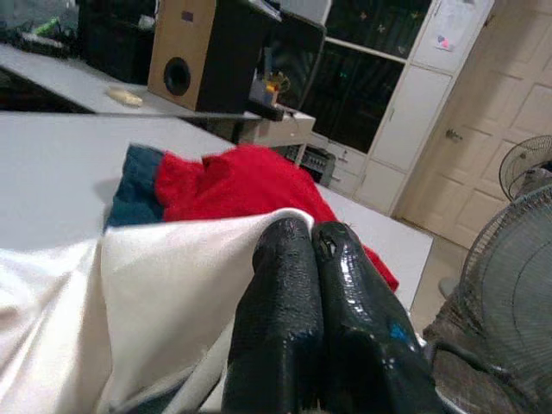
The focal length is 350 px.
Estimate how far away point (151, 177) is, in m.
0.40
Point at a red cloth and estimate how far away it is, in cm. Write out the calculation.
Position in the image: (244, 181)
Edges: (155, 182), (314, 183)
Size in the image = √((314 - 155)² + (183 - 182)²) = 159 px
Physical size ≈ 18.8 cm
Distance = focal length · physical size / size in the image = 350 · 18.8 / 159 = 41.4 cm
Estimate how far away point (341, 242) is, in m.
0.08
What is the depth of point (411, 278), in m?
0.51
